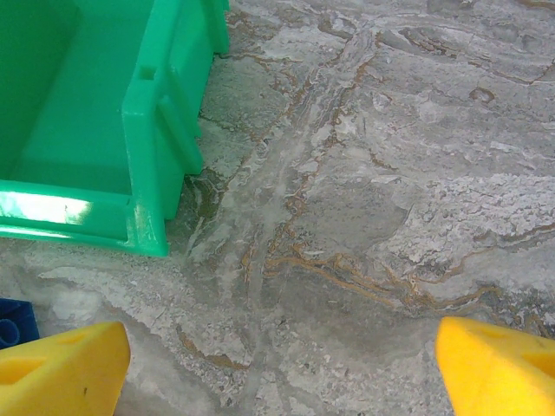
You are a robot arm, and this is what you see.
Which one is more in the foreground, the surface at (311, 127) or the surface at (158, 126)?
a. the surface at (158, 126) b. the surface at (311, 127)
Answer:
a. the surface at (158, 126)
camera to the surface at (411, 351) distance pls
a. 0.098m b. 0.158m c. 0.038m d. 0.061m
Answer:
b. 0.158m
Is the surface at (414, 367) in excess of 0.4m from the lens?
a. No b. Yes
Answer:
a. No
